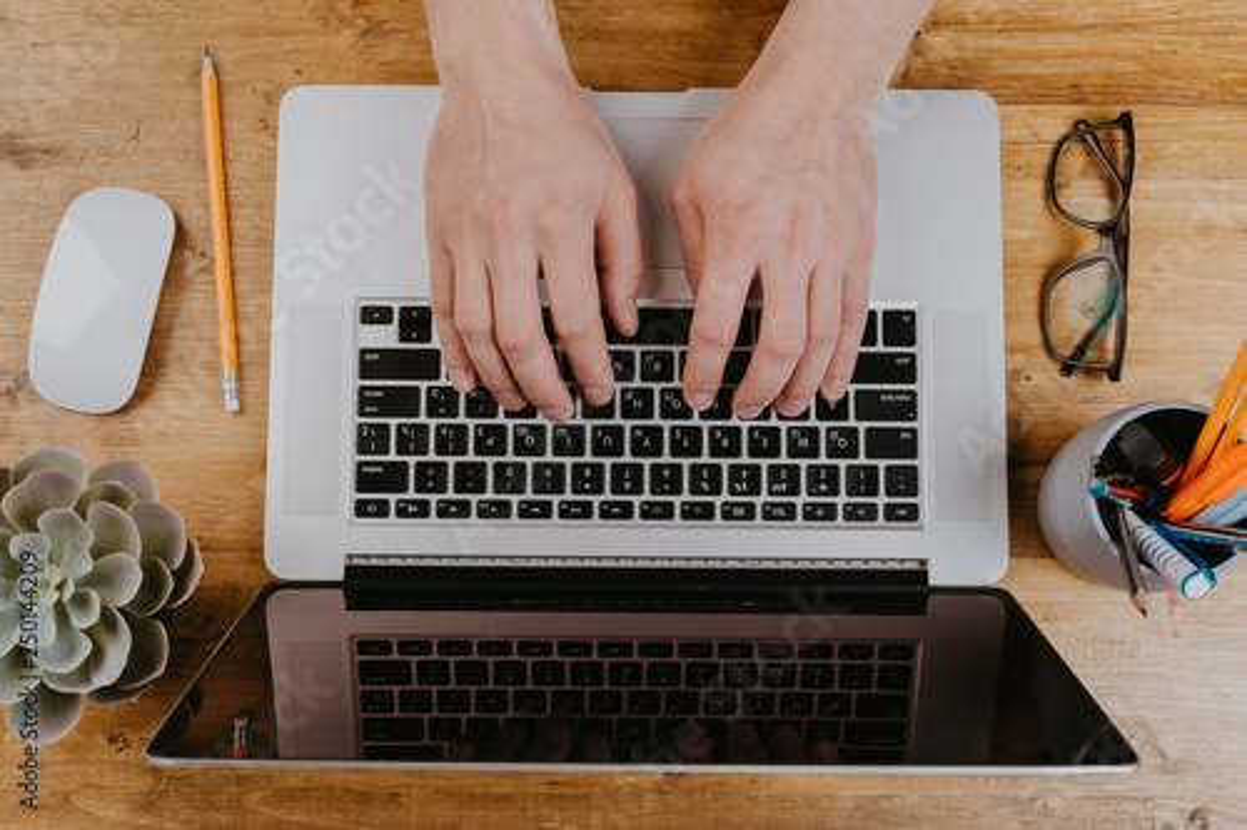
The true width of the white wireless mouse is 6 cm.
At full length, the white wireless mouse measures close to 11 cm.
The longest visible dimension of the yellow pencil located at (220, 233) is 18 cm.
